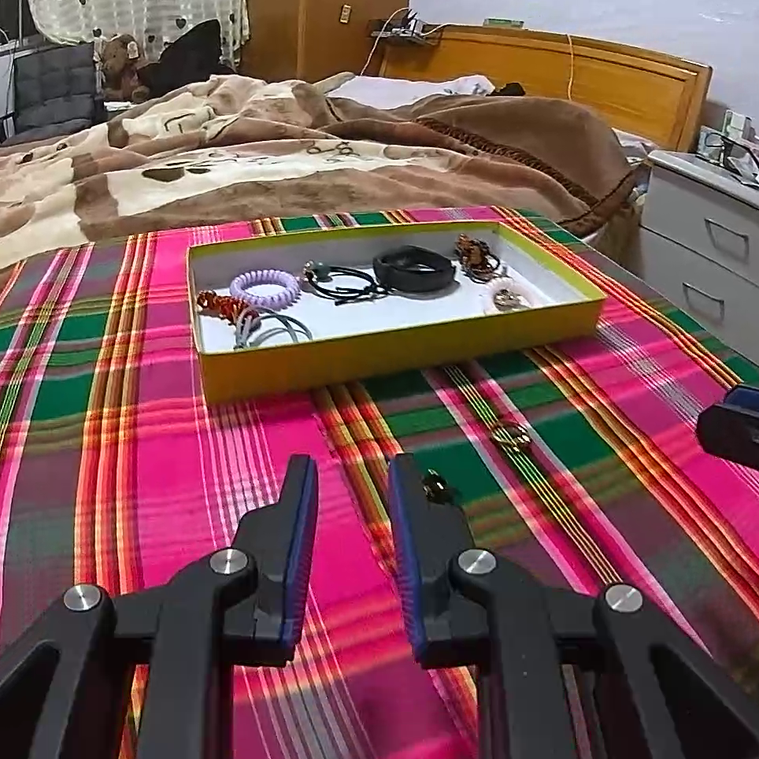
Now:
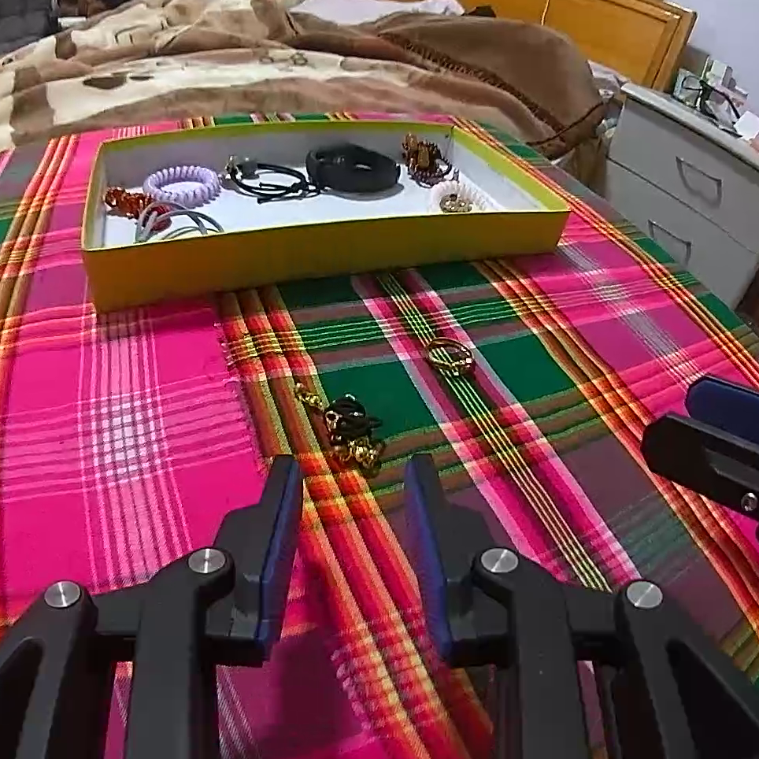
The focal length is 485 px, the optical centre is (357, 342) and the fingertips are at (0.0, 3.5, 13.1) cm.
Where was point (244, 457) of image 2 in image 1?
[351, 523]
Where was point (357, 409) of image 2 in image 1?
[439, 482]
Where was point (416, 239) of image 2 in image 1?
[476, 336]
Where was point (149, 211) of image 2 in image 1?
[245, 315]
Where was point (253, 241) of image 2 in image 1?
[342, 345]
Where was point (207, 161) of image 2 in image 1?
[285, 264]
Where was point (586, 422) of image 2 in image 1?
[625, 482]
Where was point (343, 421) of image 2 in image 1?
[430, 491]
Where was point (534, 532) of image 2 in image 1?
[585, 574]
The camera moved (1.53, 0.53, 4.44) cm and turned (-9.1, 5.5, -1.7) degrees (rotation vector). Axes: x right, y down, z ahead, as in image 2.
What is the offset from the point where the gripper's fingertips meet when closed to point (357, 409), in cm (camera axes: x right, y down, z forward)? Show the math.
Same point in image 1: (439, 482)
Lens distortion: too large to triangulate
Depth by eye ~ 17.1 cm
Right of the camera = (x - centre x) * depth / focal length = (357 - 357) * 17.1 / 485 = 0.0 cm
Down from the camera = (y - centre y) * depth / focal length = (409 - 342) * 17.1 / 485 = 2.4 cm
Offset = (right, down, depth) - fingertips = (0.0, 2.4, 17.1) - (0.0, 3.5, 13.1) = (0.0, -1.1, 4.0) cm
Between the fingers? no
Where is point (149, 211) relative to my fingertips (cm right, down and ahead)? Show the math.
Same point in image 1: (245, 315)
Lens distortion: too large to triangulate
Depth by eye ~ 25.3 cm
Right of the camera ~ -11.9 cm
Down from the camera ~ -7.6 cm
Offset = (right, down, depth) - fingertips = (-11.9, -7.6, 25.3) - (0.0, 3.5, 13.1) = (-11.9, -11.1, 12.2) cm
Between the fingers? no
